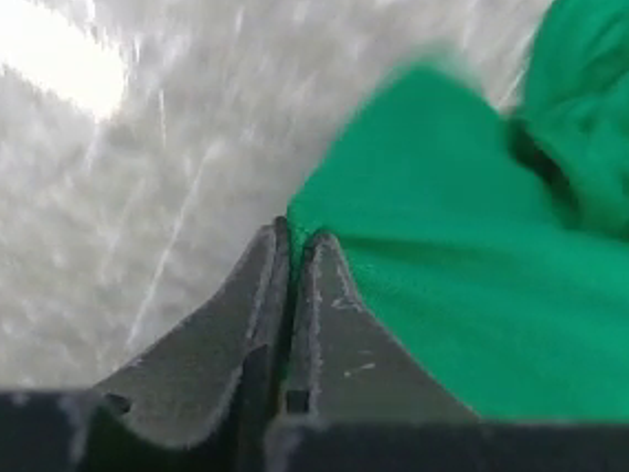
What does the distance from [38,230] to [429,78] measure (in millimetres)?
192

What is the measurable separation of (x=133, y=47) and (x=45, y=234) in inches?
3.46

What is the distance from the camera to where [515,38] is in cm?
42.9

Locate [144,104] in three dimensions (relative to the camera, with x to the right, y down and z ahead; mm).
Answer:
(-74, -58, 374)

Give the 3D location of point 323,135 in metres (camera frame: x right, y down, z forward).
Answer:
(0.004, -0.047, 0.400)

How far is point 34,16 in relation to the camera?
357 millimetres

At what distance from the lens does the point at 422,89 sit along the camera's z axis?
41.1 cm

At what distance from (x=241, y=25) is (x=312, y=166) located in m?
0.07

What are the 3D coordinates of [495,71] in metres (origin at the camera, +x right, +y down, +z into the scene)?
(0.091, -0.083, 0.426)

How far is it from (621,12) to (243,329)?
40.8cm

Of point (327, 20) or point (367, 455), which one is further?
point (327, 20)

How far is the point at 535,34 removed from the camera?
0.43 metres

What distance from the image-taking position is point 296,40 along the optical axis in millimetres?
393

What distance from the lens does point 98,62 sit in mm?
366

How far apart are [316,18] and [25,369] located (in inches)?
7.84

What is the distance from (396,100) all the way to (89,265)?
0.16 meters

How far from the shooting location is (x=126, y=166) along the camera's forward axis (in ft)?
1.23

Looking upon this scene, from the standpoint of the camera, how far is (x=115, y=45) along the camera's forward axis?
1.207 ft

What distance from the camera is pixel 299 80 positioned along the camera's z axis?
0.40 meters

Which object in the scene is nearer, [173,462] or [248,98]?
[173,462]
